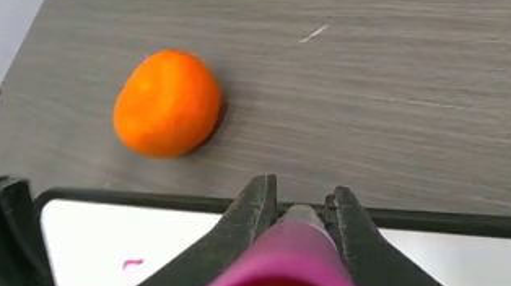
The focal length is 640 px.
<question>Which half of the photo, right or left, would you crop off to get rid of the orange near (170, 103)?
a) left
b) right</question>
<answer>a)</answer>
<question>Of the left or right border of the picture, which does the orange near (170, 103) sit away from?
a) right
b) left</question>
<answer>a)</answer>
